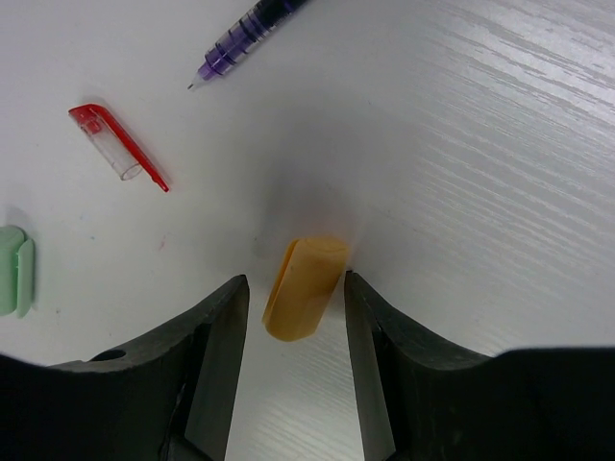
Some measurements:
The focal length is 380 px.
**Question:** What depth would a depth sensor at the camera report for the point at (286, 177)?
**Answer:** It's 5.7 inches away.

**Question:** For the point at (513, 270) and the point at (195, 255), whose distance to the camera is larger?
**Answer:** The point at (195, 255).

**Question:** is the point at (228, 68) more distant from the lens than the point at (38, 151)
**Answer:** no

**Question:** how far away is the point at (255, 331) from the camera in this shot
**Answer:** That's 6.7 inches.

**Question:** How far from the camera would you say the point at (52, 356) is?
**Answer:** It's about 8.3 inches away.

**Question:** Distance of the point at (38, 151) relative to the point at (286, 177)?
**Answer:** About 4.7 inches apart.

